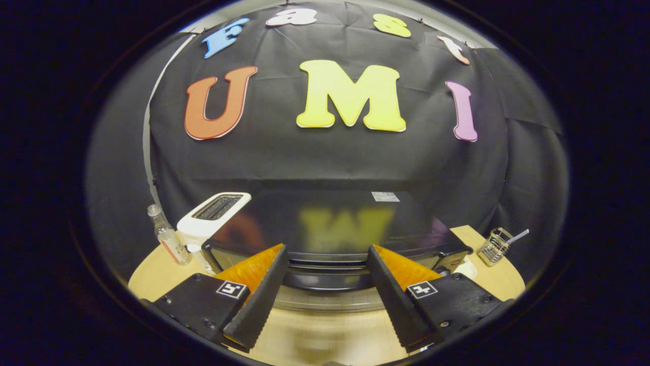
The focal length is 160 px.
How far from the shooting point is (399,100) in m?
0.453

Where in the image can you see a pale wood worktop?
(325, 335)

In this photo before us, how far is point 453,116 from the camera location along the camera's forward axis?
45.2cm

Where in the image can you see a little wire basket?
[495,247]

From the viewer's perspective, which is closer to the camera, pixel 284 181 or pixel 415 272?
pixel 415 272

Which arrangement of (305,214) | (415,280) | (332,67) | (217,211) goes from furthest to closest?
(332,67), (217,211), (305,214), (415,280)

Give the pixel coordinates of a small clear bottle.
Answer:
(167, 236)

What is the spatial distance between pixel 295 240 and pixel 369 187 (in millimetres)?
392

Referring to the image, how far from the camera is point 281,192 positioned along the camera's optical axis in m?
0.319

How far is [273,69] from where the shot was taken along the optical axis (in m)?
0.399

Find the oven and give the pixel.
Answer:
[335,229]

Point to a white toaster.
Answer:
[213,218]

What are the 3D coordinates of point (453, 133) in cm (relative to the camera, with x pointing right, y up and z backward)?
(49.3, 23.8, -47.4)

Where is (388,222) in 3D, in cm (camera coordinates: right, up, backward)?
(8.2, -6.0, -21.5)

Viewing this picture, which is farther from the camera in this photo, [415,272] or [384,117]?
[384,117]

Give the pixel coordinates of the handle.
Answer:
(329, 279)

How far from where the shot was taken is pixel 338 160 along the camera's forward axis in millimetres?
502

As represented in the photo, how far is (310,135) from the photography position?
47.9 centimetres

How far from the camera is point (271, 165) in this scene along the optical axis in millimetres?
491

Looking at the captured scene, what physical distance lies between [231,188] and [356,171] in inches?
16.79

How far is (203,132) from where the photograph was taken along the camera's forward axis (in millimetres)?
425

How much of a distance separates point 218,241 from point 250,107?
1.585ft

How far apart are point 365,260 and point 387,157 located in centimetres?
43.2
